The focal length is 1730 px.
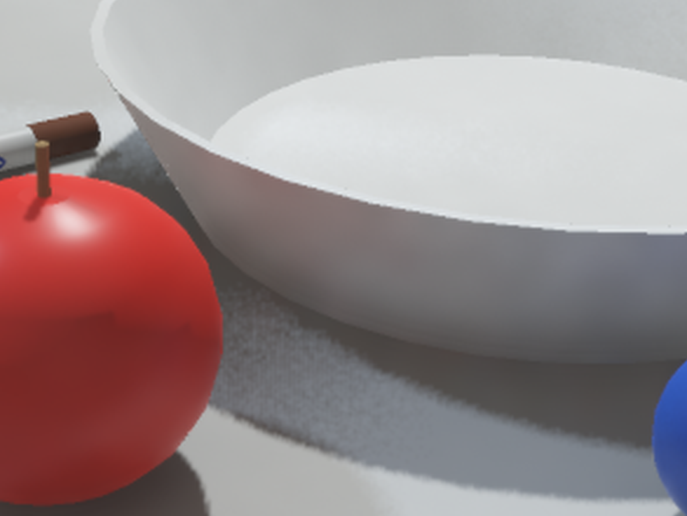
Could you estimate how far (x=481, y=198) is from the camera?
458 mm

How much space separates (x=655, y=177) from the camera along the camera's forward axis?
0.47 meters

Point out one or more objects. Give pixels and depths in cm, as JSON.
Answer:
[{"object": "pan", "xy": [634, 125], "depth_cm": 50.7}, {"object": "battery", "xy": [15, 146], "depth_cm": 46.9}]

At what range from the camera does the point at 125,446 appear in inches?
12.42

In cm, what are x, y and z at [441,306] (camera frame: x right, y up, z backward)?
(2.2, -1.1, -38.0)

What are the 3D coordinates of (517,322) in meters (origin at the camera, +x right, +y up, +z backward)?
(0.038, -0.014, -0.378)

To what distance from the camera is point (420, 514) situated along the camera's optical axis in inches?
13.26

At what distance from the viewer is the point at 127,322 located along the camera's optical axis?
30.9 cm

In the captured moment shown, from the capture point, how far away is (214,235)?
426mm

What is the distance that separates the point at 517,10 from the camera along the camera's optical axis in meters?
0.56

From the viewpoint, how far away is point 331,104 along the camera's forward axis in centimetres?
51.3
